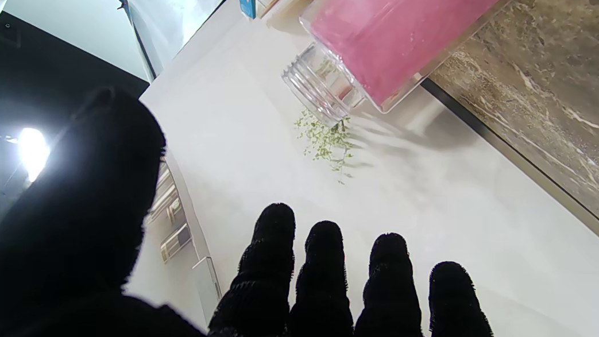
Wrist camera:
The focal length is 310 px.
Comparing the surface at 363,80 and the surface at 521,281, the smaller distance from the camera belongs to the surface at 363,80.
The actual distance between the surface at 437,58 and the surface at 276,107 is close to 66.9 centimeters.
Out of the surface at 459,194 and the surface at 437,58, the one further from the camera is the surface at 459,194.
